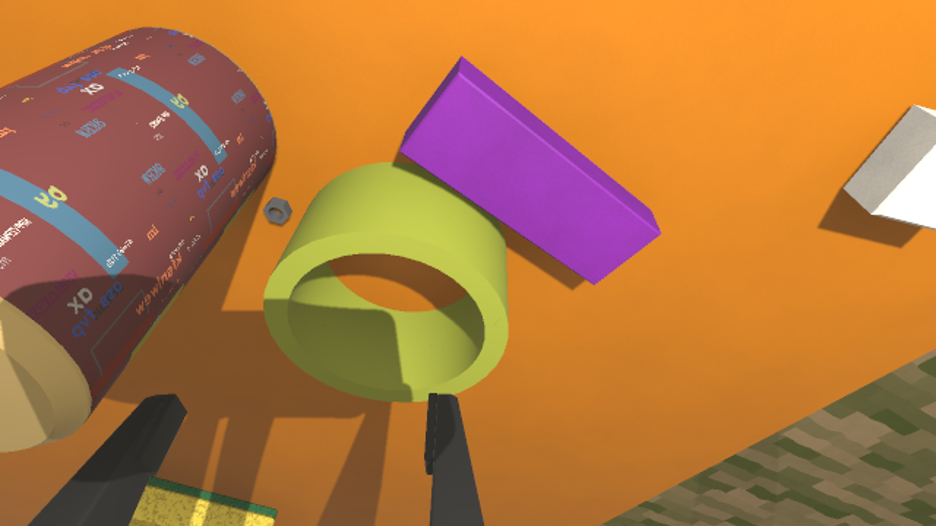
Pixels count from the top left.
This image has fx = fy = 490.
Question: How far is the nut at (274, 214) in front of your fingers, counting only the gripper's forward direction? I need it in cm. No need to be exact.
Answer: 10 cm.

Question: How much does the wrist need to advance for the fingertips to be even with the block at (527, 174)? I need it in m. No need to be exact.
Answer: 0.08 m.

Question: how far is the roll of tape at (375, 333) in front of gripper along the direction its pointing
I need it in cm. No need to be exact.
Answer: 8 cm.

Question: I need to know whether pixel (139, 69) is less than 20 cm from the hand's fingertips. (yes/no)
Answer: Yes.

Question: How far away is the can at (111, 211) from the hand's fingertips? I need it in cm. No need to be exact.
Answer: 7 cm.

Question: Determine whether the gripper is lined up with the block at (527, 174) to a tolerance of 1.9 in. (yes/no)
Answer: No.

